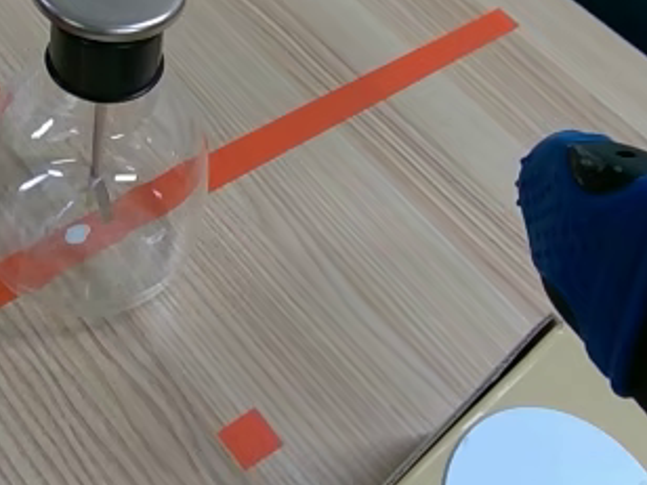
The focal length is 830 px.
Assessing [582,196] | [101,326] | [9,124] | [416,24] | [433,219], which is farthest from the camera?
[416,24]

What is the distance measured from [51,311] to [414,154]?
206 mm

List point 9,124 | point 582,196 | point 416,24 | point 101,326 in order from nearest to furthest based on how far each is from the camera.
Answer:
1. point 582,196
2. point 9,124
3. point 101,326
4. point 416,24

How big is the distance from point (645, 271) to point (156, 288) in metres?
0.28

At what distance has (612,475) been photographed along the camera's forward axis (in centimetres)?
24.8

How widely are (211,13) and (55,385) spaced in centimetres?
23.8

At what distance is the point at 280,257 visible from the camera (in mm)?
386

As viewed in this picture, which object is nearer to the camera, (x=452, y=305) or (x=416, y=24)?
(x=452, y=305)

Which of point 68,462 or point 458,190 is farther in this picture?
point 458,190

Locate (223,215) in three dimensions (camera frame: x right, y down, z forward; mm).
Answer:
(-48, -13, 391)

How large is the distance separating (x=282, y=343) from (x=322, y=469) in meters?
0.06

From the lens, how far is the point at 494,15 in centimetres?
53.0

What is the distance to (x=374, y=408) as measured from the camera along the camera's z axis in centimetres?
35.8

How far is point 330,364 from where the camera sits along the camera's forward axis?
0.36 m

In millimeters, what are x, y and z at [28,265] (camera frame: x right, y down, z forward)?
(-116, 9, 319)

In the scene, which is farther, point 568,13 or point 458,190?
point 568,13

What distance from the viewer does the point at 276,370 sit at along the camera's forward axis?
355 mm

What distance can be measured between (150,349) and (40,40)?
187 millimetres

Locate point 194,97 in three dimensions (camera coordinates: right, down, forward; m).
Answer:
(-0.068, -0.077, 0.427)

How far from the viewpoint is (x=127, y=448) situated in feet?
1.05

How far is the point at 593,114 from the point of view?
1.630 ft

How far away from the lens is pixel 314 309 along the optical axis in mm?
376

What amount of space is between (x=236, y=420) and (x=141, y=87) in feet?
0.47
